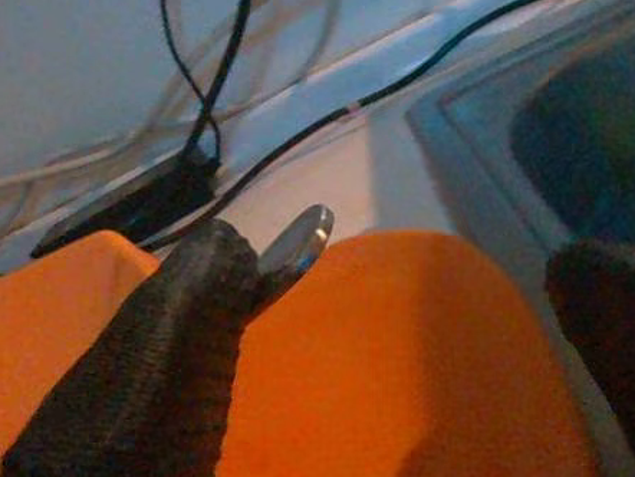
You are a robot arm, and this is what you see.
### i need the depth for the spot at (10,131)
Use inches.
17.2

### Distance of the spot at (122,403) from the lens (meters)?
0.065

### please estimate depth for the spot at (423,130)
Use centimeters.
31.8

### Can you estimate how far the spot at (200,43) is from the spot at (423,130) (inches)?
6.9

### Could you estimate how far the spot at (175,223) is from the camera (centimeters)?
40.2

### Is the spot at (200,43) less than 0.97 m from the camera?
yes

